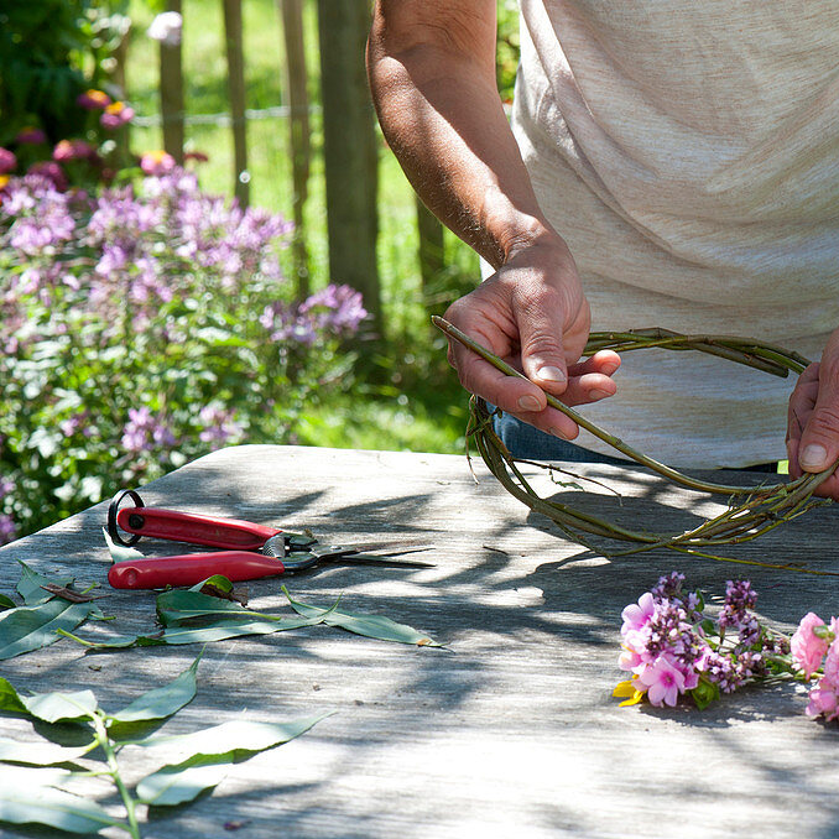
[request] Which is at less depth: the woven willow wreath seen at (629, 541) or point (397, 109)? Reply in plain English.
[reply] Of point (397, 109) and the woven willow wreath seen at (629, 541), the one nearer the lens is the woven willow wreath seen at (629, 541).
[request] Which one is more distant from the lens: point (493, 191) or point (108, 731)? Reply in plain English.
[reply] Seen from the camera, of point (493, 191) and point (108, 731) the further one is point (493, 191).
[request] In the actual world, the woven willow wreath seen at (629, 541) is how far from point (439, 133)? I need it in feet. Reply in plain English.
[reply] The distance from the woven willow wreath seen at (629, 541) to point (439, 133) is 1.2 feet.
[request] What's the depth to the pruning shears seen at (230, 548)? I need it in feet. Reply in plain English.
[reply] The pruning shears seen at (230, 548) is at a depth of 4.3 feet.
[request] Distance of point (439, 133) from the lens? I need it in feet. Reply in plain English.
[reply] Relative to the camera, point (439, 133) sits at a depth of 4.9 feet.
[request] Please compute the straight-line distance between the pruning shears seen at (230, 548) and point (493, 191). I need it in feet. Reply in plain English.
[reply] As the crow flies, the pruning shears seen at (230, 548) to point (493, 191) is 1.0 feet.
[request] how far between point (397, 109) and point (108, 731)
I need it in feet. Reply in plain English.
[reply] As the crow flies, point (397, 109) to point (108, 731) is 2.0 feet.
